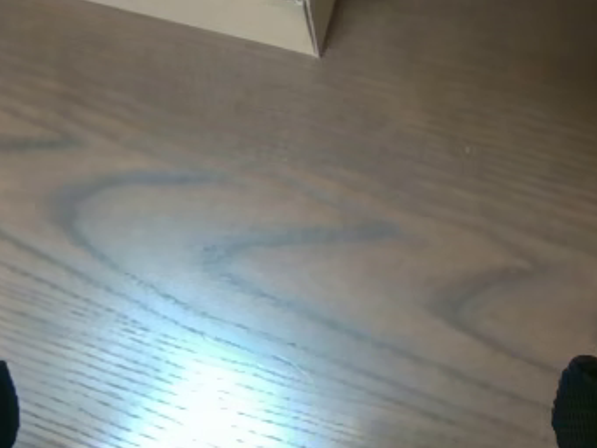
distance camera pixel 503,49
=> That's 12.4 inches.
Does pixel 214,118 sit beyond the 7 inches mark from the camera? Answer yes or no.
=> yes
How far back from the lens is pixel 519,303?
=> The camera is 12.7 inches from pixel 519,303.
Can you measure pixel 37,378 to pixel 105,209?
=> Around 4.4 inches.
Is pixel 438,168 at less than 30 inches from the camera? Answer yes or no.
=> yes
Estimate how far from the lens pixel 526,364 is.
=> Approximately 12.7 inches.
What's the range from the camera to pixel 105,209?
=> Approximately 13.3 inches.
